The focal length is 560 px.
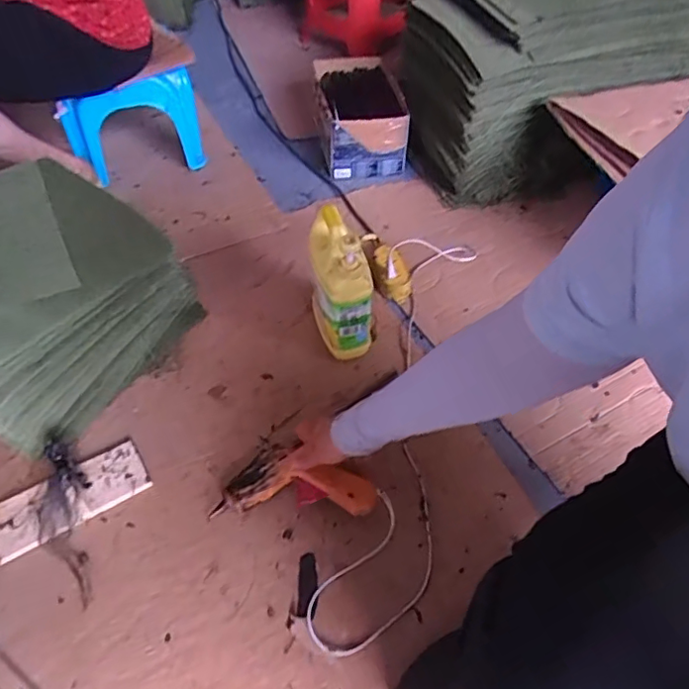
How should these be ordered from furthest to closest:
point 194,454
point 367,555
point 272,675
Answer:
point 194,454, point 367,555, point 272,675

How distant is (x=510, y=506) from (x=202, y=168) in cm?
99.2

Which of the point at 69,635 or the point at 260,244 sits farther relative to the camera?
the point at 260,244

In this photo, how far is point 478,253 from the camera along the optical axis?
1.100 m

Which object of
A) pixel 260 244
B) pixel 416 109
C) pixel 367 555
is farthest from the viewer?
pixel 416 109

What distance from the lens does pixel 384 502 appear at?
2.417ft

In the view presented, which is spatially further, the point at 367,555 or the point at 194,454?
the point at 194,454

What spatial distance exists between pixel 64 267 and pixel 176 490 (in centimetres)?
33.8

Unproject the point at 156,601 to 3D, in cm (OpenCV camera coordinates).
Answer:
(-22.9, 31.3, 67.6)

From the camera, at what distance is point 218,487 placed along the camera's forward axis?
2.540 ft

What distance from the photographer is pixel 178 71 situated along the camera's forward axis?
117.9cm

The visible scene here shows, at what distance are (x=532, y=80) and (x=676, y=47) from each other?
1.001ft

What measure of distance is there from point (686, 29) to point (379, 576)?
1.119m

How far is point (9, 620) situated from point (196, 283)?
58.1cm

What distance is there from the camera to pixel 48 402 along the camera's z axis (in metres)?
0.776

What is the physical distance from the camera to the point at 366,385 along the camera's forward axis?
2.881 ft

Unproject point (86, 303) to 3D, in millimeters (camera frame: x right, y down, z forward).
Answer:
(-345, -55, 742)

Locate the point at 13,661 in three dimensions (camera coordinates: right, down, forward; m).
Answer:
(-0.379, 0.363, 0.635)

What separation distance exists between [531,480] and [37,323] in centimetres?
69.2

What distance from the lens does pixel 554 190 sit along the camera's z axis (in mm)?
1258

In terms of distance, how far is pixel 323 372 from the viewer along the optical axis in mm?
900

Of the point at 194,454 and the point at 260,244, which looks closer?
the point at 194,454

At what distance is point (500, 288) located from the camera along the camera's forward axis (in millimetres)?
1037
